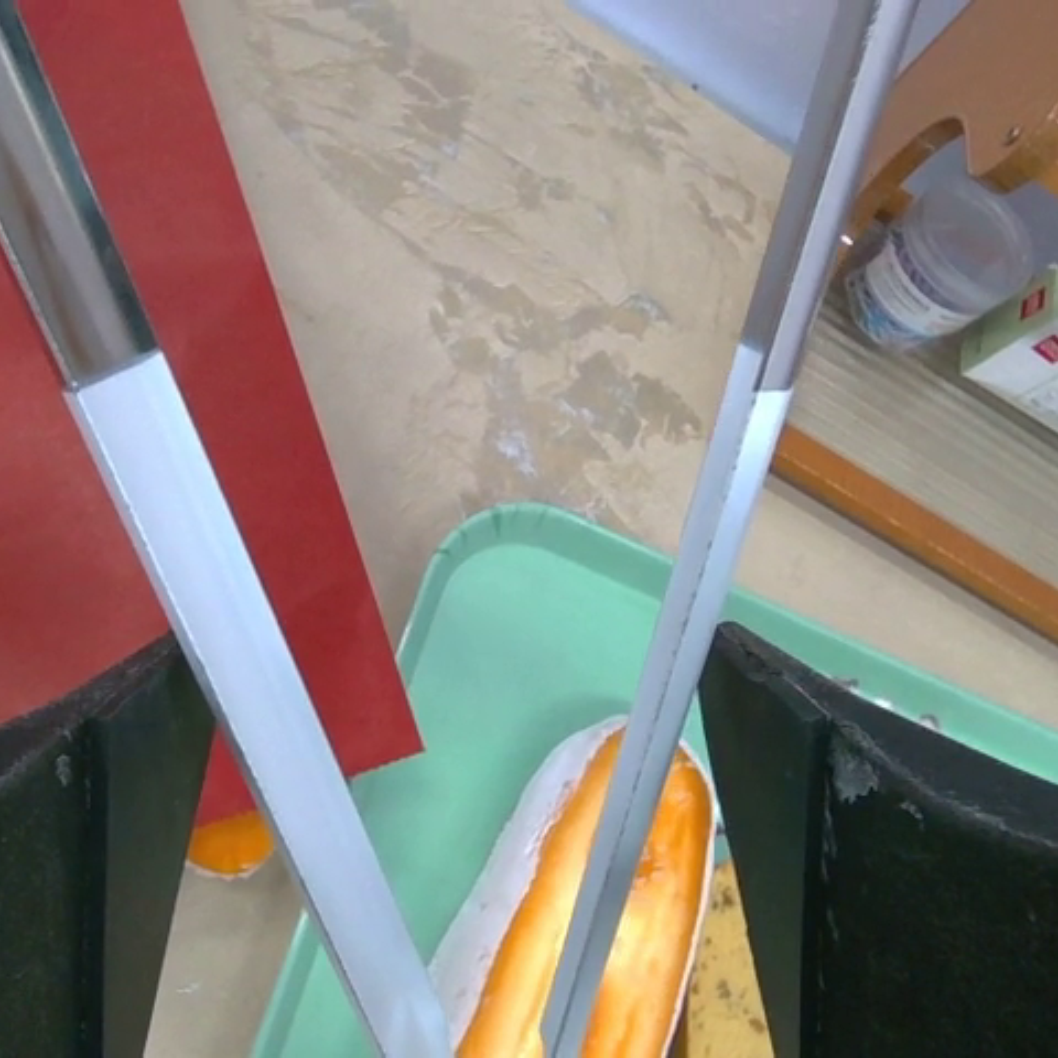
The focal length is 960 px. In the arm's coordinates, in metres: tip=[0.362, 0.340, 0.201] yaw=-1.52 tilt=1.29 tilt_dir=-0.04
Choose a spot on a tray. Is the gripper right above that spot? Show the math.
Tray: pixel (536, 600)
Going straight down, the gripper lands at: (335, 759)
Error right in the picture ≈ 0.083 m
Error up in the picture ≈ 0.073 m
Picture right, in the arm's axes = (cos(yaw), sin(yaw)) = (cos(-1.52), sin(-1.52)) = (0.051, -0.999)
Picture up, in the arm's axes = (-sin(yaw), cos(yaw)) = (0.999, 0.051)
Move = error right × picture right + error up × picture up = 0.083 × (0.051, -0.999) + 0.073 × (0.999, 0.051) = (0.077, -0.079) m
Target = tip + move = (0.362, 0.340) + (0.077, -0.079) = (0.439, 0.261) m
Distance to move = √(0.077² + (-0.079)²) = 0.110 m
Lined up (within 0.02 m)? 0.110 ≥ 0.02, so no
